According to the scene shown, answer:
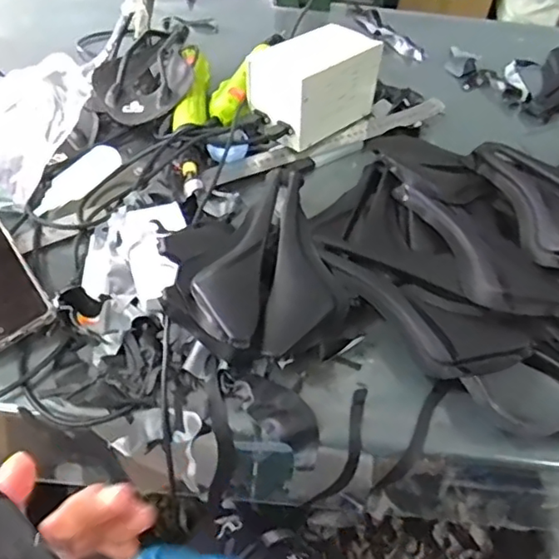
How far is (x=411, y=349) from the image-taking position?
1.781ft

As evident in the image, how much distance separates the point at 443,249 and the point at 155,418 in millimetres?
337

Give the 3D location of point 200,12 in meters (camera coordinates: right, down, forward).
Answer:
(-0.133, -0.453, 0.992)

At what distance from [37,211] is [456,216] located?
45.2cm

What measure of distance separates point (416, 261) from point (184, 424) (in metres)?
0.294

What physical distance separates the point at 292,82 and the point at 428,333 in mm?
321

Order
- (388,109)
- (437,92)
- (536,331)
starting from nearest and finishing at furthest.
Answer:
(536,331) < (388,109) < (437,92)

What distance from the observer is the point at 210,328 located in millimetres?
498

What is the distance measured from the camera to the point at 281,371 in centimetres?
53.3

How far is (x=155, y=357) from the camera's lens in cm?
52.3

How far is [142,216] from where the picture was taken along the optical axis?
1.966ft

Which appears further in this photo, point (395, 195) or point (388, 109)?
point (388, 109)

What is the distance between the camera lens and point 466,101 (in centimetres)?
90.0

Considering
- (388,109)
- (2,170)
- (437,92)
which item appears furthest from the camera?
(437,92)

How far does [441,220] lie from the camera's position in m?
0.637

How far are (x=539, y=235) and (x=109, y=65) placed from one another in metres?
0.552

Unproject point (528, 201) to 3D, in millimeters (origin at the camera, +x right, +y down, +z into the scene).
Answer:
(278, -87, 654)

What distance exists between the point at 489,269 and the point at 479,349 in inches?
3.80

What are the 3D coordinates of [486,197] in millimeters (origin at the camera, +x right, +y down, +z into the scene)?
(247, -98, 700)

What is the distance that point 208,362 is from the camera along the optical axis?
20.70 inches

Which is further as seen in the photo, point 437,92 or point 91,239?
point 437,92

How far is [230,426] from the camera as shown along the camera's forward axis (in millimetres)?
502

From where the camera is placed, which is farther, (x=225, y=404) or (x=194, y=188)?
(x=194, y=188)
